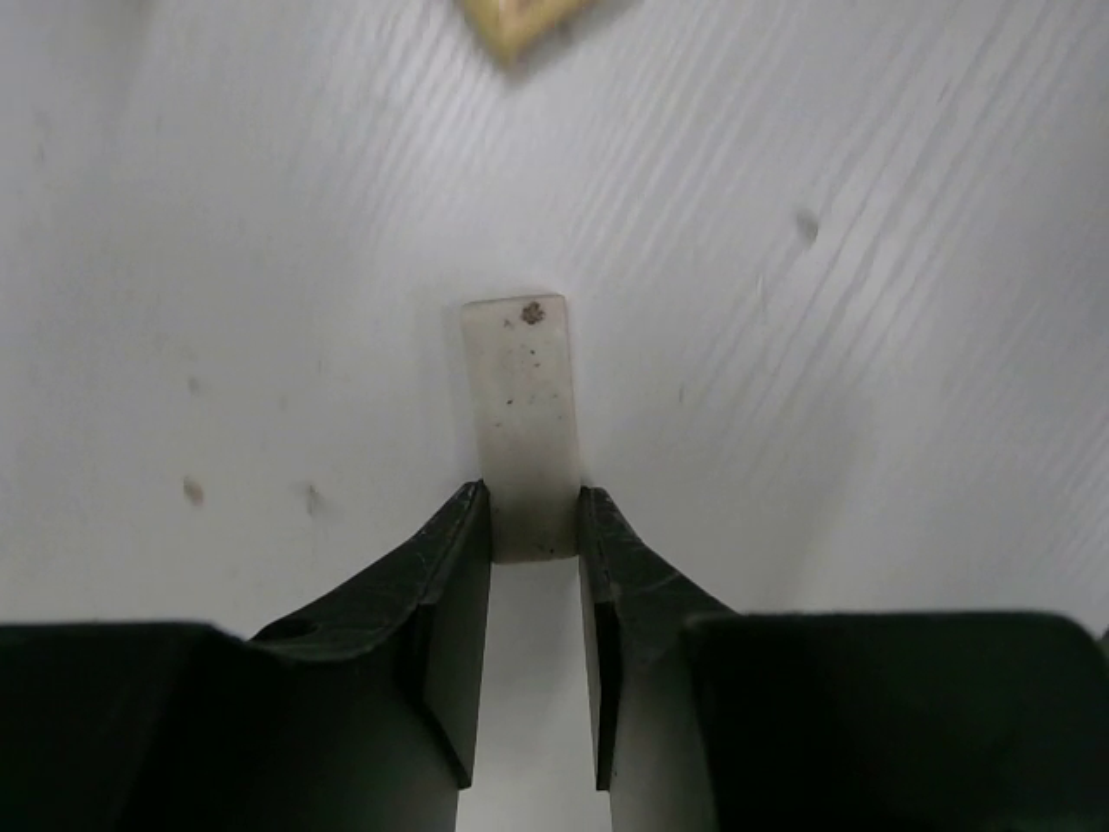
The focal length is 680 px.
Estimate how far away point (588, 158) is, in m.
0.13
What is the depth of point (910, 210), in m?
0.14
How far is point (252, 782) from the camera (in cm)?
4.5
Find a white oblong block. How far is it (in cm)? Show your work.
Pixel: (517, 337)
Edge pixels: (512, 298), (536, 560)
Span in the image = sqrt((536 - 512)^2 + (560 - 298)^2) = 263 px
Physical span: about 5.5 cm
Depth = focal length * physical span / span in the image = 680 * 5.5 / 263 = 14.2 cm
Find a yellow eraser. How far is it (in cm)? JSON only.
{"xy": [510, 25], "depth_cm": 11.6}
